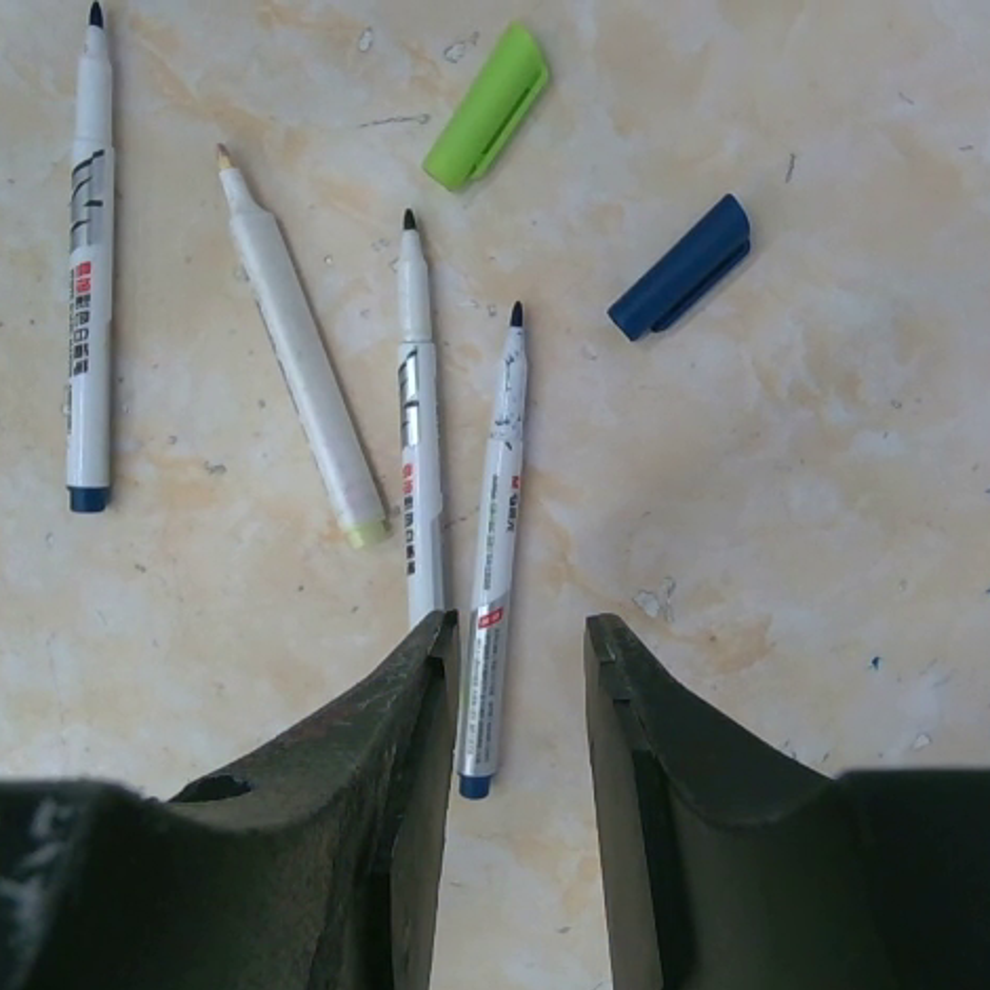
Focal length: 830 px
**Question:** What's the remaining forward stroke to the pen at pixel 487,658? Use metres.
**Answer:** 0.034 m

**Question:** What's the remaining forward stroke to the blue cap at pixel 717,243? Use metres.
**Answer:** 0.103 m

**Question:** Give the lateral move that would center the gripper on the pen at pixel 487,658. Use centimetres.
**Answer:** left 1.2 cm

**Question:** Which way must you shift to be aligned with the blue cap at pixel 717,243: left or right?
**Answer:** right

